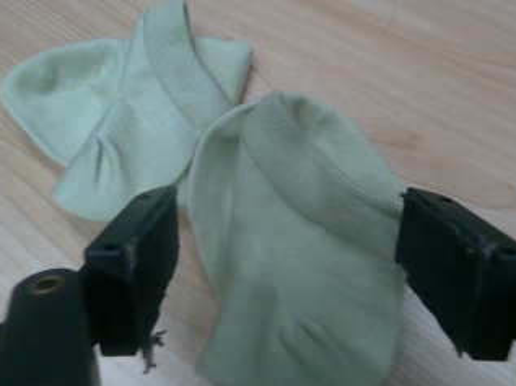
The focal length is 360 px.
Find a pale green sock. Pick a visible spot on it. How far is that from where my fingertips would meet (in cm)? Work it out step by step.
Where the fingertips would meet: at (281, 215), depth ≈ 11.2 cm
Pale green sock: at (113, 101), depth ≈ 14.6 cm
Ahead = object depth − fingertip depth = 14.6 − 11.2 = 3.4 cm
Right of the fingertips ≈ -6.7 cm
Down from the fingertips ≈ -4.5 cm
Distance = √(ahead² + right² + down²) = √(3.4² + (-6.7)² + (-4.5)²) = 8.8 cm
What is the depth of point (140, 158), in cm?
13.4
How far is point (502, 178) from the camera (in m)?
0.13
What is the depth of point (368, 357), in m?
0.09
